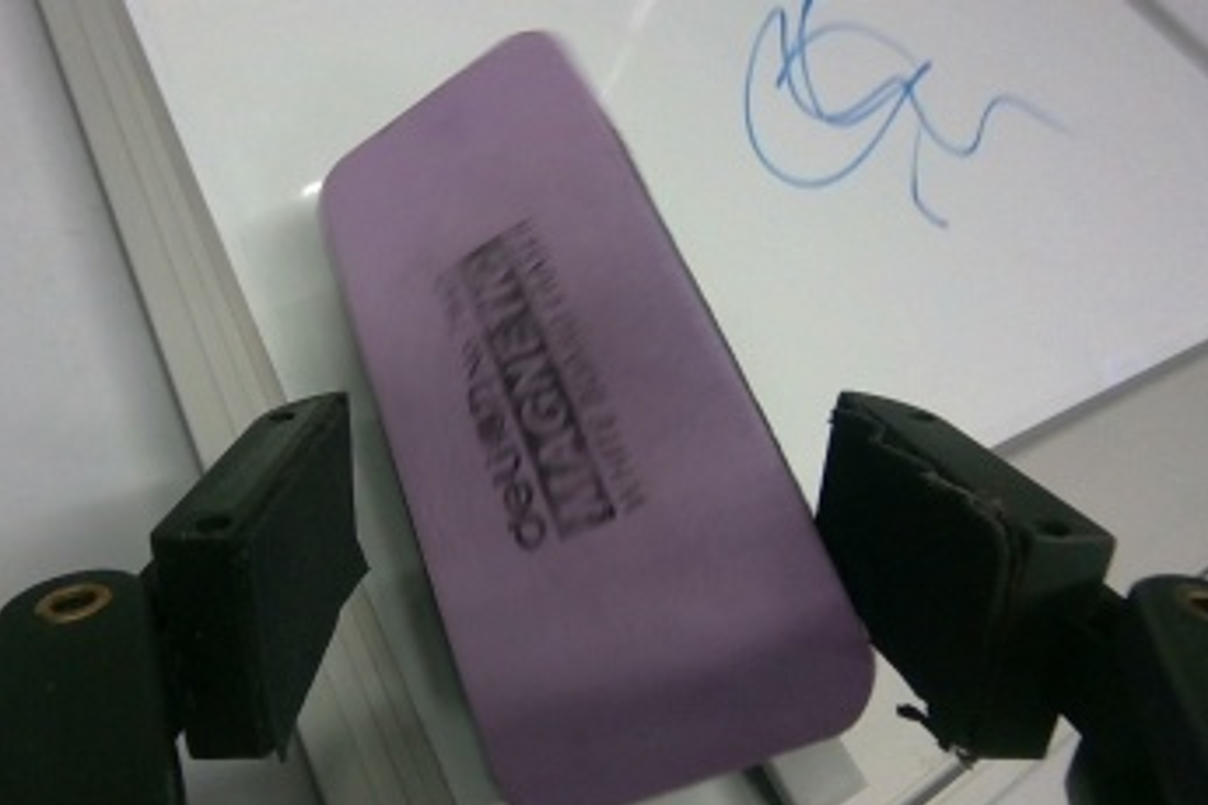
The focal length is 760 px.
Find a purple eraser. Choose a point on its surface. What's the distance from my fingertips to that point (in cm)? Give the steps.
Where the fingertips would meet: at (583, 471), depth ≈ 11.4 cm
Purple eraser: at (582, 421), depth ≈ 9.7 cm
Ahead = object depth - fingertip depth = 9.7 - 11.4 = -1.7 cm
Right of the fingertips ≈ -0.1 cm
Down from the fingertips ≈ -0.7 cm
Total distance = √(ahead² + right² + down²) = √((-1.7)² + (-0.1)² + (-0.7)²) = 1.8 cm
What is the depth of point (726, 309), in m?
0.181
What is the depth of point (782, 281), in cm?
19.1
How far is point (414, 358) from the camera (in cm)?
11.3
